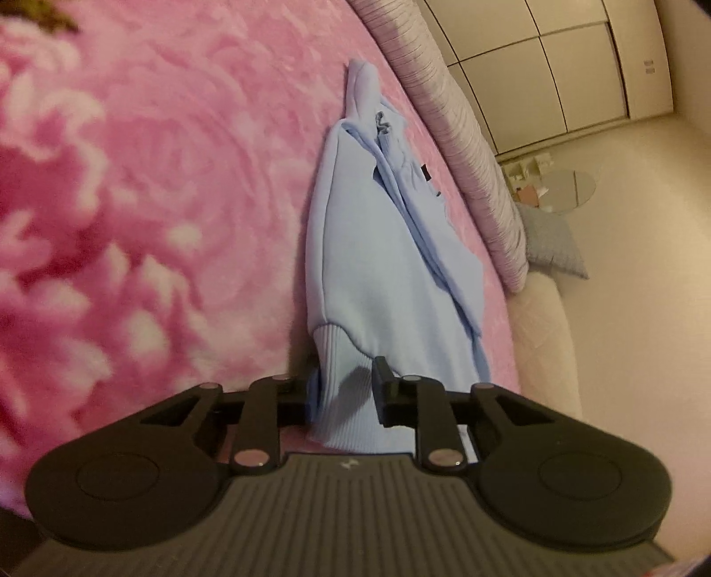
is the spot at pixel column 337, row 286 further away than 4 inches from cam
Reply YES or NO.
YES
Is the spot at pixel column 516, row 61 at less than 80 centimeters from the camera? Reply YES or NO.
NO
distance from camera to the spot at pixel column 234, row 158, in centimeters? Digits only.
15
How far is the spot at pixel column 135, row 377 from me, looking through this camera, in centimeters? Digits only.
8
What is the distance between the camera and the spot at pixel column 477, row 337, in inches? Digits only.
20
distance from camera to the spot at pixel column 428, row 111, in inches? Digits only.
31
